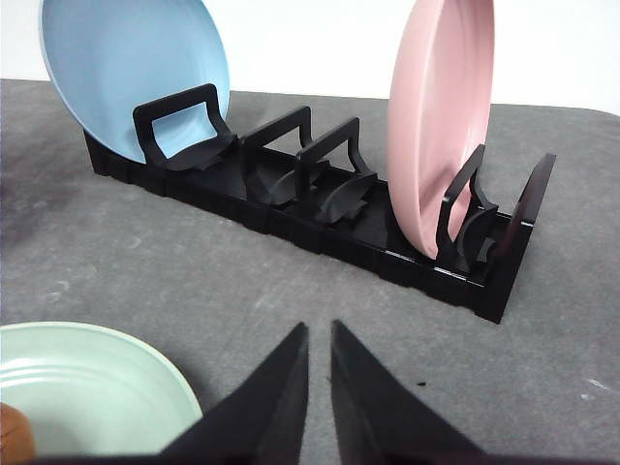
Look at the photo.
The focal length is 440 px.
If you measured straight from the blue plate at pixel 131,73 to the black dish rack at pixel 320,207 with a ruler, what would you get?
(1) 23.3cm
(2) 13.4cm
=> (1)
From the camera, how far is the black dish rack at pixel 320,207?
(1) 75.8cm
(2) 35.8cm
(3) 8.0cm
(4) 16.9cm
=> (2)
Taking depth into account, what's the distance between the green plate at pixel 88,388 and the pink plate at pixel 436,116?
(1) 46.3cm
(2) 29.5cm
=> (2)
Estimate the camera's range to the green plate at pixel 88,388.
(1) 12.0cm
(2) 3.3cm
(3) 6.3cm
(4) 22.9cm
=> (4)
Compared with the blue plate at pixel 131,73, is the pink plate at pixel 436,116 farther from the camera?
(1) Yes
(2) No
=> (2)
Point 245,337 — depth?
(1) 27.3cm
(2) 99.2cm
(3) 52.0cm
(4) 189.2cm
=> (1)
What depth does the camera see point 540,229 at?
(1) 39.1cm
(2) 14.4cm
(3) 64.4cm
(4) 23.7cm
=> (1)
